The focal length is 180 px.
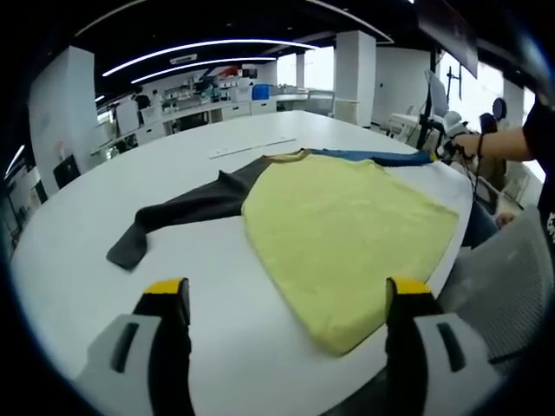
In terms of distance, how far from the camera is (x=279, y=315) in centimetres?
16.6

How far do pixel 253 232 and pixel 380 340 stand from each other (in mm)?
216

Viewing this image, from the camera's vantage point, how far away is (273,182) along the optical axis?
1.209ft

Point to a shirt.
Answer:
(346,234)

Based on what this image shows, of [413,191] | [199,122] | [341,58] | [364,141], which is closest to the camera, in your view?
[413,191]

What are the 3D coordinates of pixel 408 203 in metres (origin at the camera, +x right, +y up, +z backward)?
(0.245, 0.002, -0.308)

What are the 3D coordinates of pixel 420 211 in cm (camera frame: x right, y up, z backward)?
(26.3, -1.3, -28.8)

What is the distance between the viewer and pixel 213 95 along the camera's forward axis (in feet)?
15.091

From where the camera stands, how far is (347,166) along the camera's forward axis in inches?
16.60

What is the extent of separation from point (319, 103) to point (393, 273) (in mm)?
2858

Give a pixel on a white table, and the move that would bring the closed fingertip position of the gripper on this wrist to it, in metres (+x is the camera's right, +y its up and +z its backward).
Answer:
(130, 182), offset (-0.482, 0.119, -0.294)

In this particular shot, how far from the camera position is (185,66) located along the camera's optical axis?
4.212 m

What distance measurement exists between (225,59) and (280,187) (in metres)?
7.131

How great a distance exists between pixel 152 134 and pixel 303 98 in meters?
2.405

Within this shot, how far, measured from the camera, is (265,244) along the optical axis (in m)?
0.242

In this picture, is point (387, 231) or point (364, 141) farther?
point (364, 141)

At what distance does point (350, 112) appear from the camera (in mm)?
3519

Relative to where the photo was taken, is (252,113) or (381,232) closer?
(381,232)

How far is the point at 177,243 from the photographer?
0.241 metres
